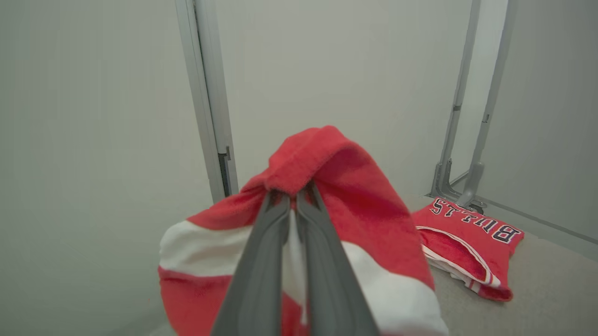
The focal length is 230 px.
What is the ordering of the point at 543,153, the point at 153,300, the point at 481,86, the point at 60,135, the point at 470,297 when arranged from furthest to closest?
the point at 481,86 > the point at 543,153 > the point at 153,300 > the point at 60,135 > the point at 470,297

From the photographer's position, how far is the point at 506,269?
0.316m

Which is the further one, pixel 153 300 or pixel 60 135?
pixel 153 300

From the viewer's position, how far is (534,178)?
76.4 cm

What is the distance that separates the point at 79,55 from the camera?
0.336 meters

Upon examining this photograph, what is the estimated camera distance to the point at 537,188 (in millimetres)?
762

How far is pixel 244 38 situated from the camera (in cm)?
46.0

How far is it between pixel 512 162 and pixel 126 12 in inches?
46.17

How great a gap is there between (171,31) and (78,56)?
0.477 feet

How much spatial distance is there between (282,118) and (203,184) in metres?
0.242

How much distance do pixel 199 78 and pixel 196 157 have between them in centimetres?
16.4

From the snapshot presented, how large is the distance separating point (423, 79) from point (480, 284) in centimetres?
74.3

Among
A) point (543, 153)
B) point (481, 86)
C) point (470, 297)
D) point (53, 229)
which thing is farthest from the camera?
point (481, 86)

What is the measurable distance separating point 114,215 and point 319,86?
54.0 centimetres

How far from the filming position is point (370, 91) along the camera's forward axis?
0.703m

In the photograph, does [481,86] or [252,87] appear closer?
[252,87]

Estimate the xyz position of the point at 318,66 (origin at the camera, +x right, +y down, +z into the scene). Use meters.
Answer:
(0.051, -0.245, 0.575)

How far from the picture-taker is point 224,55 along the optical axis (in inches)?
17.84

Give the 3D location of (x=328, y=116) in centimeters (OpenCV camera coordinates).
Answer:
(8.5, -13.0, 64.7)

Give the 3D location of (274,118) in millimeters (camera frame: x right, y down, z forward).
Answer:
(-57, -109, 561)

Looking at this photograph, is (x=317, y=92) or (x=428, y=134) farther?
(x=428, y=134)

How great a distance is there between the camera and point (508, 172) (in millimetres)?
816

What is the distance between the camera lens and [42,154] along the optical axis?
0.349 m
